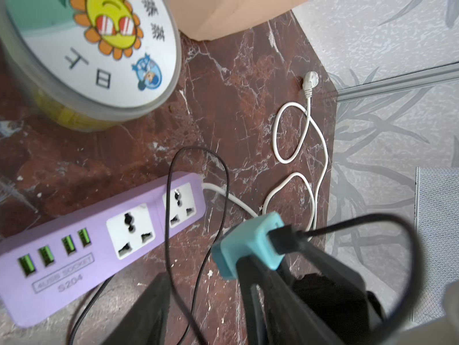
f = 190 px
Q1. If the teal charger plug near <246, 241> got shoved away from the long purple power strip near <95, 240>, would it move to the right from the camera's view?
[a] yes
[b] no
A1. a

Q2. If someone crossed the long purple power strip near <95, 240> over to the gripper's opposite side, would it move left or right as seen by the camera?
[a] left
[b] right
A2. b

